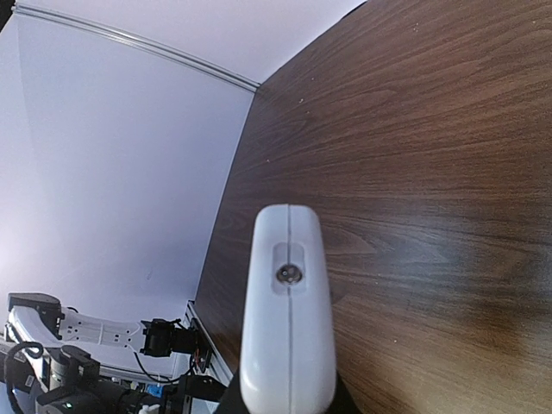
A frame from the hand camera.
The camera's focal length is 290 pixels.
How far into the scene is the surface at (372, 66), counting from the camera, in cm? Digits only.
36.7
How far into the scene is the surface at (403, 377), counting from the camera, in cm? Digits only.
19.8
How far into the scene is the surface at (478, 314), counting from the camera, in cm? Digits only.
16.4
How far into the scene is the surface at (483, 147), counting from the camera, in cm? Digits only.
19.6
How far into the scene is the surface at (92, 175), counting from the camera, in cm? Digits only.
72.4
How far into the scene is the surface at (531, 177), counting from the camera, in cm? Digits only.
15.3
